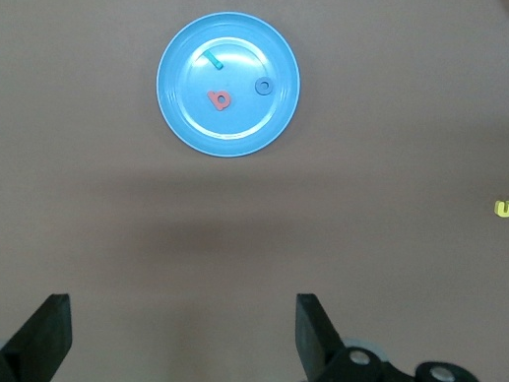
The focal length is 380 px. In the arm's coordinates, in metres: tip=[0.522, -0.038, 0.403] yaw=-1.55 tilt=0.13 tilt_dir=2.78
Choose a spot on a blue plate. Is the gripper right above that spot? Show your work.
Blue plate: pixel (230, 140)
Going straight down, the gripper lands at: (214, 145)
Offset right in the image ≈ 0.024 m
Offset up in the image ≈ 0.005 m
Image right, in the arm's axes = (cos(yaw), sin(yaw)) = (cos(-1.55), sin(-1.55)) = (0.021, -1.000)
Image up, in the arm's axes = (-sin(yaw), cos(yaw)) = (1.000, 0.021)
Move = offset right × image right + offset up × image up = 0.024 × (0.021, -1.000) + 0.005 × (1.000, 0.021) = (0.006, -0.024) m
Goal = tip + move = (0.522, -0.038) + (0.006, -0.024) = (0.528, -0.062) m
Distance to move = √(0.006² + (-0.024)²) = 0.025 m
Lined up (within 0.02 m)? 0.025 ≥ 0.02, so no
